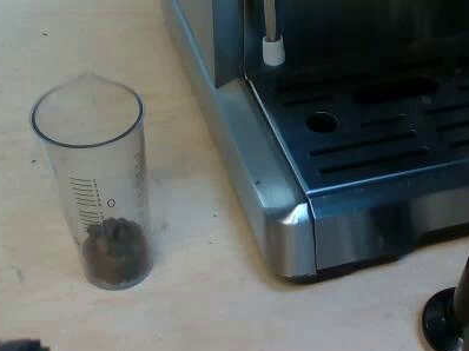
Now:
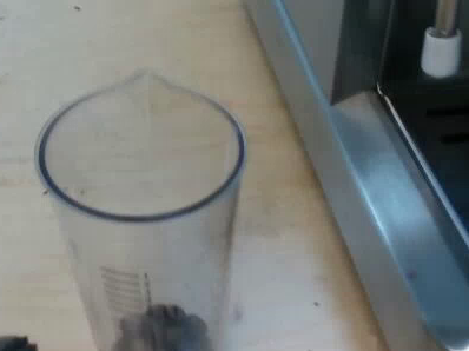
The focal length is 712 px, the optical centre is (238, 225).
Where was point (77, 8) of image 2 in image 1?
[45, 34]
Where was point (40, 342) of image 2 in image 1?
[38, 249]
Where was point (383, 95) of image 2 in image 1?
[248, 80]
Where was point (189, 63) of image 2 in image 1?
[127, 68]
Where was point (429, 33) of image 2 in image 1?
[264, 40]
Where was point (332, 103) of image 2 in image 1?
[217, 87]
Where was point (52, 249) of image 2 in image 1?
[40, 196]
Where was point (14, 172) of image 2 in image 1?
[10, 150]
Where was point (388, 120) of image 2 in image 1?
[250, 95]
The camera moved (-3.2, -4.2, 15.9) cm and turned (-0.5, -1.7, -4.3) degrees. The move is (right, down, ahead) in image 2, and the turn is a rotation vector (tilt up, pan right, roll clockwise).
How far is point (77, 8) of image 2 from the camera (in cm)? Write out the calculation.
In image 1: (45, 34)
Lens distortion: small
With the camera's turn undone = (45, 34) rotated by (0.5, 1.7, 4.3) degrees = (82, 16)
Shift in y = 16 - 8 = 8 px, too small to triangulate
Estimated depth ≈ 43.1 cm
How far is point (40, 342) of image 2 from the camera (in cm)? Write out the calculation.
In image 1: (38, 249)
Lens distortion: small
With the camera's turn undone = (38, 249) rotated by (0.5, 1.7, 4.3) degrees = (60, 228)
Shift in y = 228 - 342 = -114 px
Pixels from centre = 228 - 225 = 3 px
Depth = (focal length × move down - pixels from centre × move ahead) / shift = (712 × (-4.2) - 3 × 15.9) / (-114) = (-2990.4 - 47.7) / (-114) = -3038.1 / (-114) = 26.6 cm
